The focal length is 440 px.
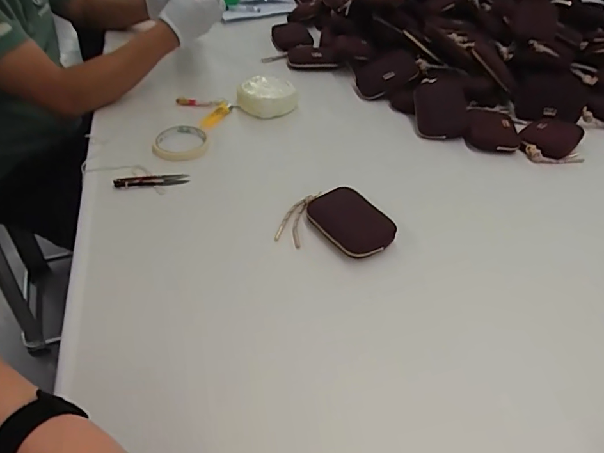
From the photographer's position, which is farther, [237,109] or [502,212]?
[237,109]

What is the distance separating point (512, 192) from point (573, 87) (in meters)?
0.400

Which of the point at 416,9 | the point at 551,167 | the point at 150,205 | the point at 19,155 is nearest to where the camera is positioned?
the point at 150,205

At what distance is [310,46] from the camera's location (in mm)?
1023

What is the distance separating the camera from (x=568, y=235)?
1.897 ft

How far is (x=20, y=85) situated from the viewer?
0.734 metres

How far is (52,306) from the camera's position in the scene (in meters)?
1.619

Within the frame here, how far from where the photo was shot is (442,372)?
48.9cm

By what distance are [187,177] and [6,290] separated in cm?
73.5

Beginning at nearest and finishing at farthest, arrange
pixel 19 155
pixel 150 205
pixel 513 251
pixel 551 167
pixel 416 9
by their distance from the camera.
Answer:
pixel 513 251
pixel 150 205
pixel 551 167
pixel 19 155
pixel 416 9

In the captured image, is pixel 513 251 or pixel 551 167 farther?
pixel 551 167

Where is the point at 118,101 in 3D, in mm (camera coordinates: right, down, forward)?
(-346, -235, 821)

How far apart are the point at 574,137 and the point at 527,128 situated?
8.1cm

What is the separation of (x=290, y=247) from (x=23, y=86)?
1.791 feet

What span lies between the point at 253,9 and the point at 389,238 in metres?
0.878

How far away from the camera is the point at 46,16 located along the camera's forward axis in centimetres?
91.5

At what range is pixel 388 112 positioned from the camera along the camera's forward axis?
854 mm

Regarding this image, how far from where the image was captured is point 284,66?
0.975m

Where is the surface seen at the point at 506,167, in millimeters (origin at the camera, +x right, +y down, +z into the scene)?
(334, -96, 714)

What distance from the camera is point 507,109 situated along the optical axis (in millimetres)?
879

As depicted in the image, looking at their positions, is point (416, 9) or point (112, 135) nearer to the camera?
point (112, 135)

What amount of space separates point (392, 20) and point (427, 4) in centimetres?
10.4

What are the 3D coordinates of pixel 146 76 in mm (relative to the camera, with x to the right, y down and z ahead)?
(-298, -288, 839)
